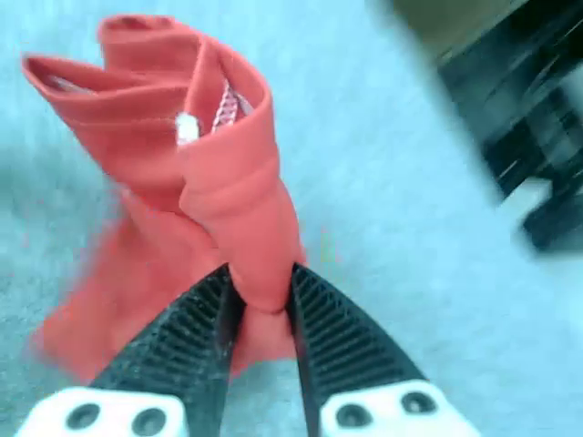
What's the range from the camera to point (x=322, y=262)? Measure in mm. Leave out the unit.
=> 341
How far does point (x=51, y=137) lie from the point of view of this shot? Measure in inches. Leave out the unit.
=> 11.5
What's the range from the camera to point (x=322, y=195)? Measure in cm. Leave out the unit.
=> 35.1
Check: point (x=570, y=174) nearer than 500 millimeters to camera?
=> no
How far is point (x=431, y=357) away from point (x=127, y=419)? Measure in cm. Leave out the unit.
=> 33.7
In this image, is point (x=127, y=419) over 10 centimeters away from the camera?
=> no
